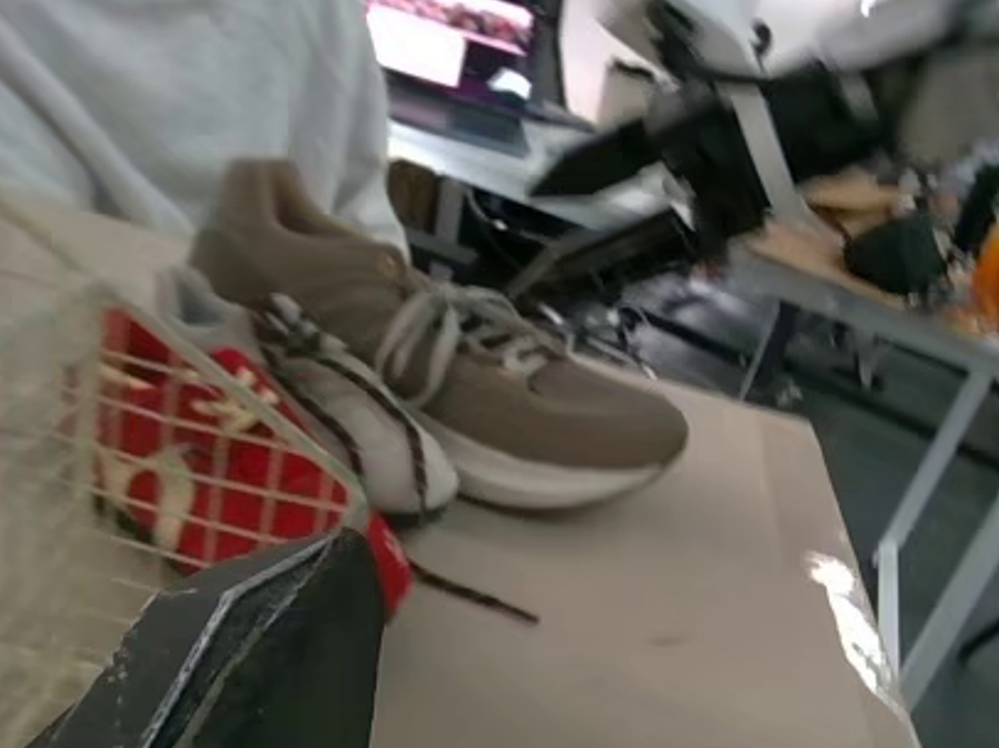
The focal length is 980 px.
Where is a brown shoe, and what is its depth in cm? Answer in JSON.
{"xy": [540, 434], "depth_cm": 42.1}
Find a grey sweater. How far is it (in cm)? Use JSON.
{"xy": [102, 77], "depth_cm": 72.0}
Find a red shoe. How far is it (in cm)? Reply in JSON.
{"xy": [195, 471], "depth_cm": 33.1}
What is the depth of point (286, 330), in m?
0.39
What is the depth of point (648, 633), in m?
0.39
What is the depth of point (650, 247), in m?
0.41
